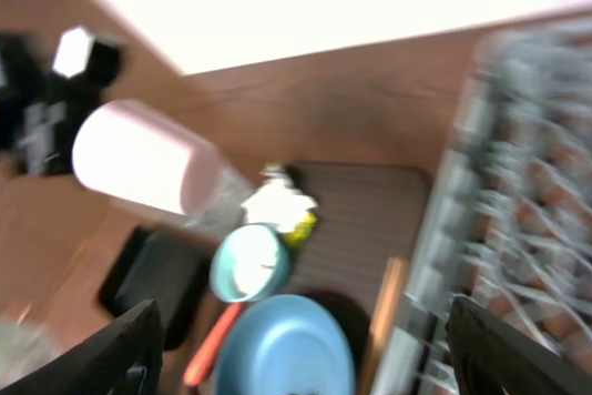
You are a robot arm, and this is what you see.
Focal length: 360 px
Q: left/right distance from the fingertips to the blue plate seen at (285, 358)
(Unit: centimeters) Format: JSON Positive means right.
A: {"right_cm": -3.3}
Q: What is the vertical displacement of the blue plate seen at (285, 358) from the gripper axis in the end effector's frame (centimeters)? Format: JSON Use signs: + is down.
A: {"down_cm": 32.7}
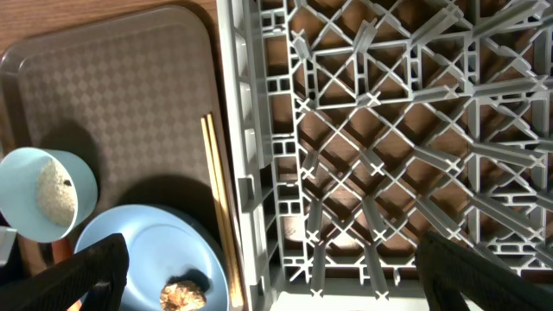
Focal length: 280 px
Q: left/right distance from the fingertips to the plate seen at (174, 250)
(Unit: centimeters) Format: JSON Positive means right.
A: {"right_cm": -13.1}
